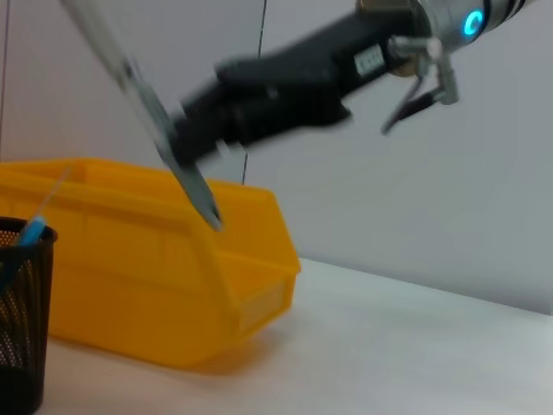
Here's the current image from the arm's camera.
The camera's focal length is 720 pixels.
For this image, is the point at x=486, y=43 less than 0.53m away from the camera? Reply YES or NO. NO
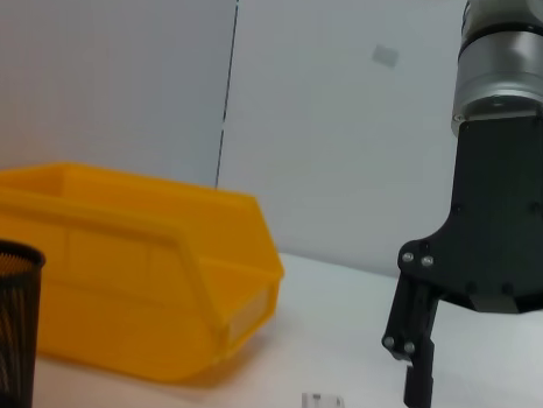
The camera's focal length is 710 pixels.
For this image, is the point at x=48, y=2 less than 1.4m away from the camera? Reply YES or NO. YES
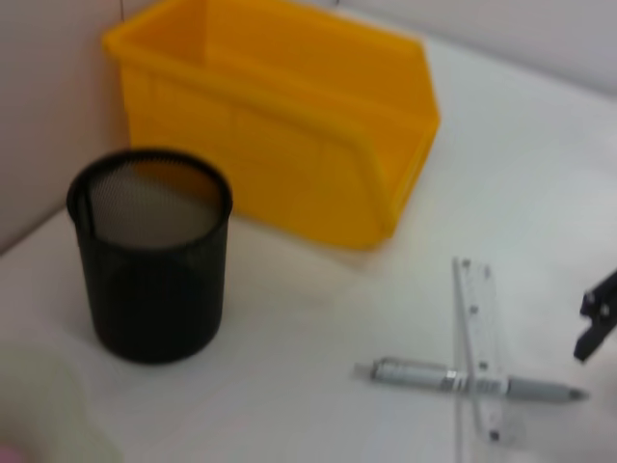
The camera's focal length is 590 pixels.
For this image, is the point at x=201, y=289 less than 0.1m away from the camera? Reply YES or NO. NO
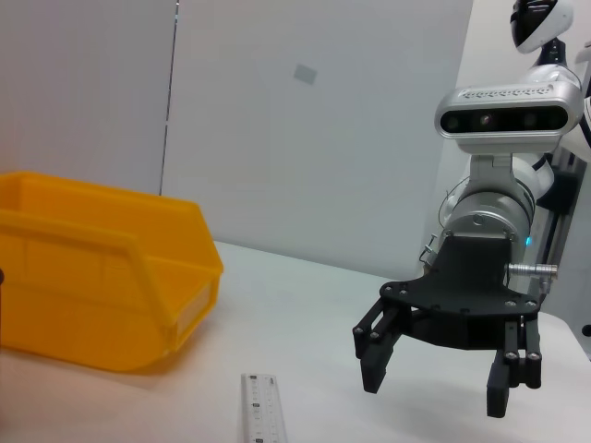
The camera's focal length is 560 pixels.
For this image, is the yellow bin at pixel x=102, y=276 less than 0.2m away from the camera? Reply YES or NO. NO
